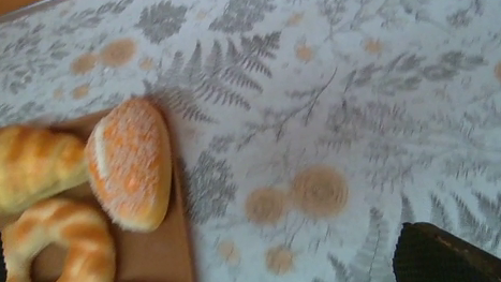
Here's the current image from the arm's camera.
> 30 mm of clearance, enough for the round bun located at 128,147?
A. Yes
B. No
B
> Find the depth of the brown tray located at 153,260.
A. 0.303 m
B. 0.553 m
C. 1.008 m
A
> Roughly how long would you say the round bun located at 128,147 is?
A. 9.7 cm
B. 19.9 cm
A
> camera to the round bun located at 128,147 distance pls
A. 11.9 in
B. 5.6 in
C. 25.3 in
A
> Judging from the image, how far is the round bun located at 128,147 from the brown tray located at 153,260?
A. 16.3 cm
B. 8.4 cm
B
